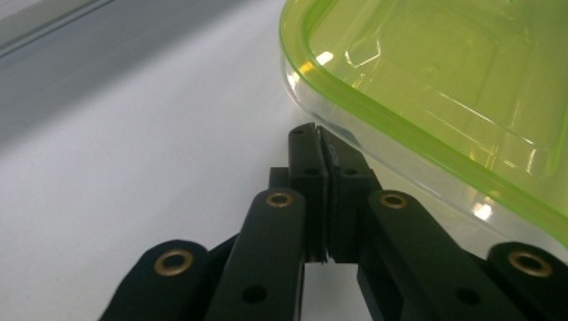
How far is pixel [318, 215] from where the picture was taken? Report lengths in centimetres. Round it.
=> 9 cm
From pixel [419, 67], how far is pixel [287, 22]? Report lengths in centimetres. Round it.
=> 7 cm
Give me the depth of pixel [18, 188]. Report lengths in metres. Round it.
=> 0.12 m
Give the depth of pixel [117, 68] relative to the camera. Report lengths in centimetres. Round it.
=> 15 cm
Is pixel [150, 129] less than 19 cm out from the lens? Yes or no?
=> yes
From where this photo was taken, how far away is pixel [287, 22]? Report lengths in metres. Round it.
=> 0.15 m
